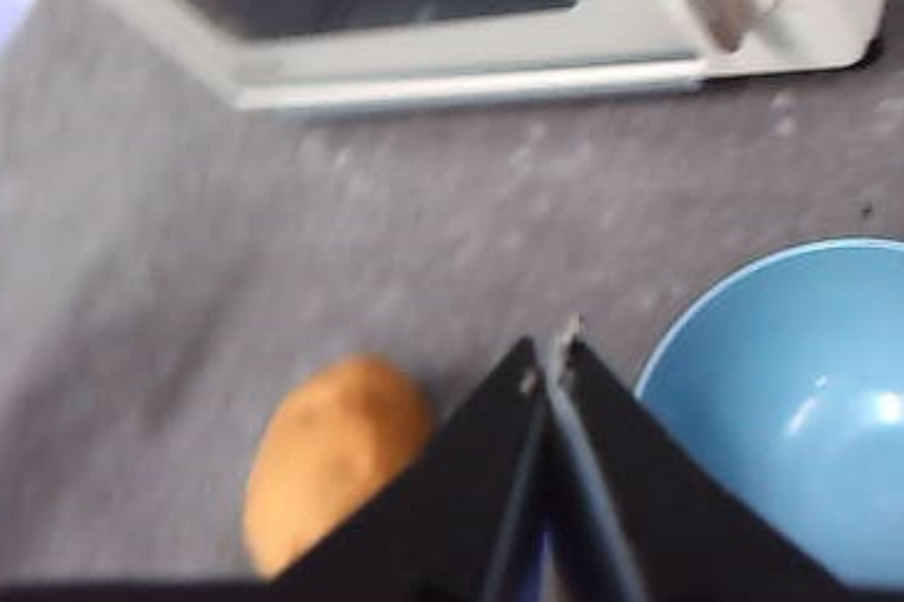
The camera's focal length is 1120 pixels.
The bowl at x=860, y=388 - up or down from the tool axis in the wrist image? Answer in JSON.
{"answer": "down"}
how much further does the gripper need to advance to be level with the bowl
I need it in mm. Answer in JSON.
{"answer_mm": 184}
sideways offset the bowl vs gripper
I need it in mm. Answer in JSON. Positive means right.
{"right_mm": 97}
